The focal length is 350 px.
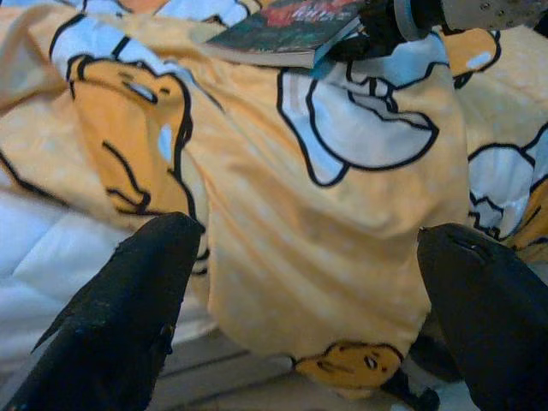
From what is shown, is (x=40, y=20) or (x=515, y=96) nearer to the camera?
(x=40, y=20)

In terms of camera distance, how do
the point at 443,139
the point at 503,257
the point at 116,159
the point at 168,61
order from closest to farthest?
the point at 503,257, the point at 116,159, the point at 443,139, the point at 168,61

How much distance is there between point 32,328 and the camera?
334mm

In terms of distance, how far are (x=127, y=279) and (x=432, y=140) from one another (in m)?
0.332

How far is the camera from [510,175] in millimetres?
375

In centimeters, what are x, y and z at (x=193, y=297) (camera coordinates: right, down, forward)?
(-8.3, 8.8, 33.7)

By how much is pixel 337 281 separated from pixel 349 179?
0.318 feet

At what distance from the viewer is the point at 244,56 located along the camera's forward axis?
38.9cm

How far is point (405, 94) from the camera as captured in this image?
35.9 cm

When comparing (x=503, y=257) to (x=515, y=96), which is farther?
(x=515, y=96)

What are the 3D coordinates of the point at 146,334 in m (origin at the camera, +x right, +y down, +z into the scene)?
(-0.026, 0.025, 0.069)

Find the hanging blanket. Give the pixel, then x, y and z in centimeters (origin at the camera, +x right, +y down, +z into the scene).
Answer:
[325,223], at (4.3, 1.4, 31.1)

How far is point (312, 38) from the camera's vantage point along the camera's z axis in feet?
1.225

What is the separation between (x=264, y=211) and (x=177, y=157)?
0.089 meters

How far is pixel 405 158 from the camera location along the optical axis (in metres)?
0.327

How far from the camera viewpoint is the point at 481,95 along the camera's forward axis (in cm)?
38.6

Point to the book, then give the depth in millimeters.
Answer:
(282, 26), 419 millimeters

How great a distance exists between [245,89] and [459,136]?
0.735ft

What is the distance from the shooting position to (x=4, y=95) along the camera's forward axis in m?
0.323
